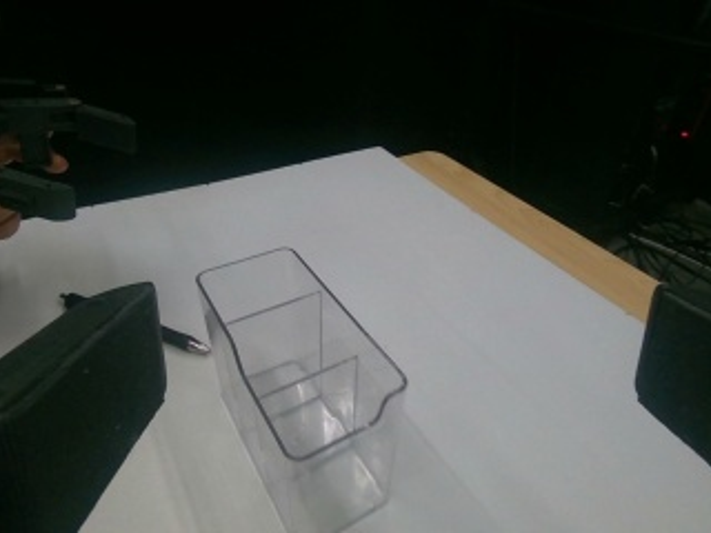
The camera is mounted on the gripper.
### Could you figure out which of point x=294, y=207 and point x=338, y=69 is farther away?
point x=338, y=69

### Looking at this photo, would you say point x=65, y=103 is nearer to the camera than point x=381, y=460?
nope

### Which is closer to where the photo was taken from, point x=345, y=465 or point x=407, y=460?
point x=345, y=465

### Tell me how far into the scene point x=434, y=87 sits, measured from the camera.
48.7 inches

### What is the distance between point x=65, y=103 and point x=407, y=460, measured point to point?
13.2 inches

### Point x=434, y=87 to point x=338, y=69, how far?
13.1 inches

